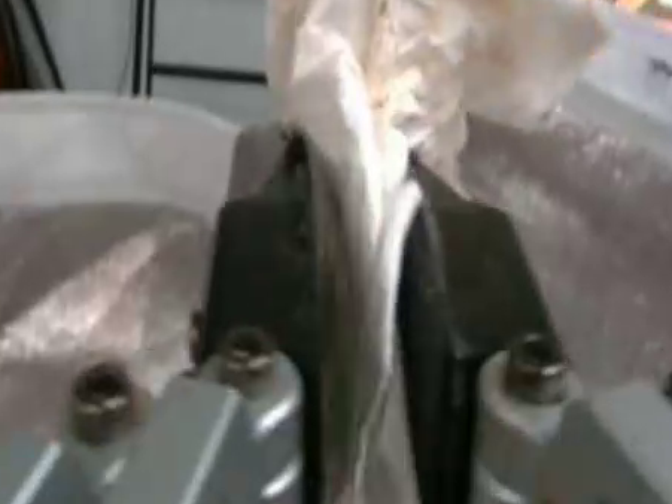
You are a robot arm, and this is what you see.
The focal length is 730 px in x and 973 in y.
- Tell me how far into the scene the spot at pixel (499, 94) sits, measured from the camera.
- about 5.4 inches
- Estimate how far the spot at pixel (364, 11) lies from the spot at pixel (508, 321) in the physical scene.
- about 2.0 inches
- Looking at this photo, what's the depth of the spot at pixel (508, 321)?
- about 3.9 inches
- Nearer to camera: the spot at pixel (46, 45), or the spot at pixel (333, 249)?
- the spot at pixel (333, 249)
